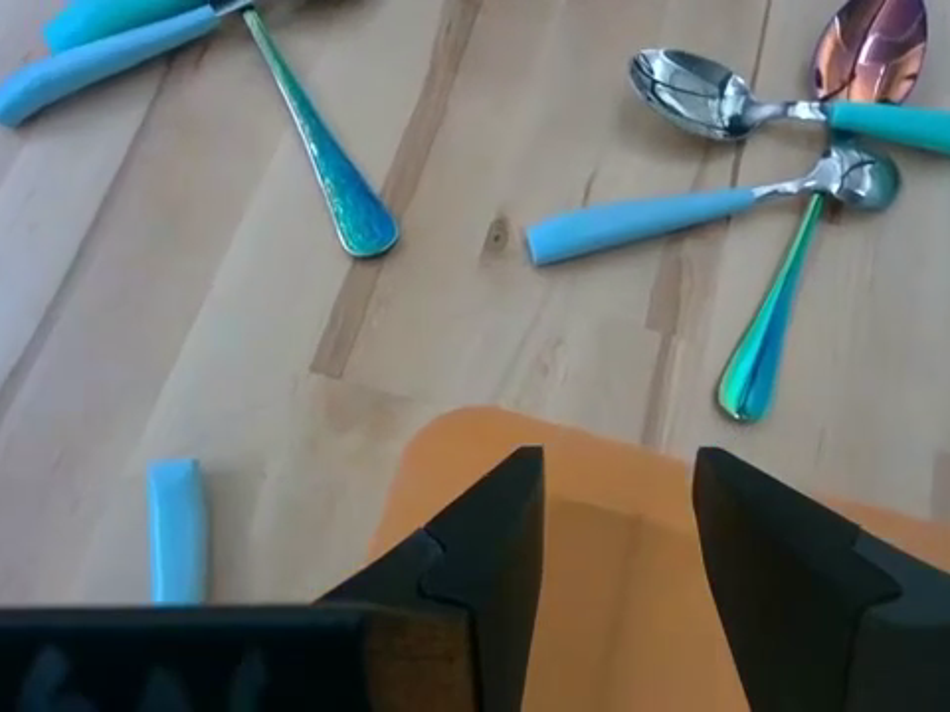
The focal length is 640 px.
end effector approach offset of the silver spoon at pixel <855, 175> (millimetres) ... 167
the silver spoon at pixel <855, 175> height off gripper centerline, wrist view (millimetres; count up as positive) ... 39
wrist-cam vertical offset from the gripper's centerline to the blue handle at pixel <586, 230> (millimetres; use signs: + is up) ... 21
fingertips to the blue handle at pixel <586, 230> along approach axis (millimetres) ... 138
lateral move to align with the silver spoon at pixel <855, 175> (millimetres; positive means right) ... 105
